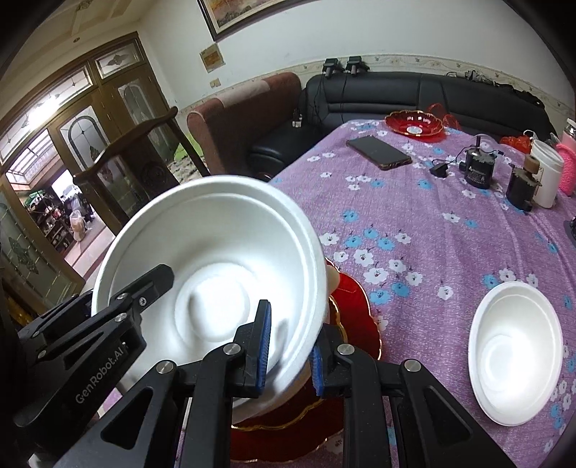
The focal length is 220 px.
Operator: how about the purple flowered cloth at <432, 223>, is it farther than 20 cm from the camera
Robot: Yep
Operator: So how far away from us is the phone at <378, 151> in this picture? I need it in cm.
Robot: 39.9 cm
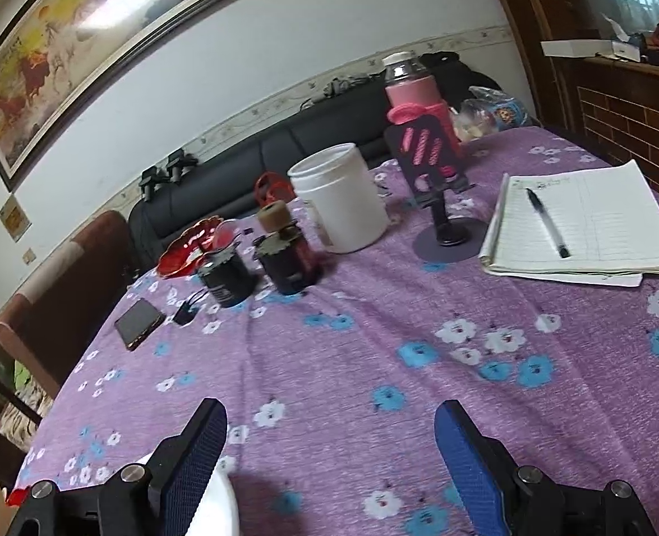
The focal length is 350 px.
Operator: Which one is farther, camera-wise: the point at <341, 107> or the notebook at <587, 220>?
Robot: The point at <341, 107>
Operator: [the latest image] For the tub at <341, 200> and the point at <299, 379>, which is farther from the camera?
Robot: The tub at <341, 200>
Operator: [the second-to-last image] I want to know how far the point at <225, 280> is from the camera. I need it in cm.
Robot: 15.7 cm
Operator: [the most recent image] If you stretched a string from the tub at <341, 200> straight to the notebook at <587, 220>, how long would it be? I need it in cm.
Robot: 24.9 cm
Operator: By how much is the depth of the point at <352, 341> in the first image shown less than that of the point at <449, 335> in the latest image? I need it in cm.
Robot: 7.4 cm
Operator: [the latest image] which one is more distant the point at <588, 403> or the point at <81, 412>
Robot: The point at <81, 412>
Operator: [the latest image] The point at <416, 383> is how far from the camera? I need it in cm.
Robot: 21.1 cm
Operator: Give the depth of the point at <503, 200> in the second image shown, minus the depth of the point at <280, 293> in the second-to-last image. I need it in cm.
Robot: 19.6 cm
